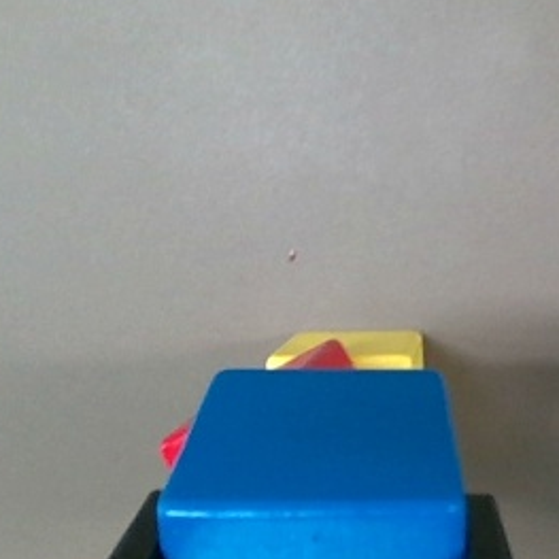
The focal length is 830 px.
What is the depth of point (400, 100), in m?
0.31
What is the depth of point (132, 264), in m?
0.33
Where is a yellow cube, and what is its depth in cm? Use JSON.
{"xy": [390, 349], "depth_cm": 28.9}
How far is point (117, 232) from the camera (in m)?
0.33
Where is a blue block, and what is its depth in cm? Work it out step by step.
Pixel: (313, 549)
Opposite edges: (164, 556), (466, 556)
Apparent span = 466 - 164 = 302 px
Actual span: about 4.8 cm
Distance = focal length * actual span / apparent span = 830 * 4.8 / 302 = 13.2 cm
